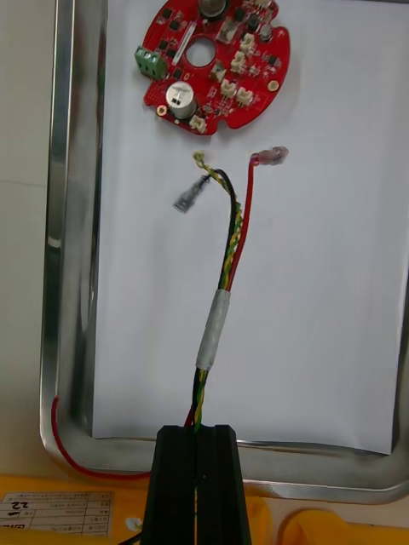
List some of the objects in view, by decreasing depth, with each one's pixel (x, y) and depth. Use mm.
- yellow plastic object: [310, 527]; 246 mm
- white paper sheet: [308, 347]; 235 mm
- yellow plastic object: [126, 503]; 232 mm
- metal tray: [313, 472]; 226 mm
- red circuit board: [179, 23]; 205 mm

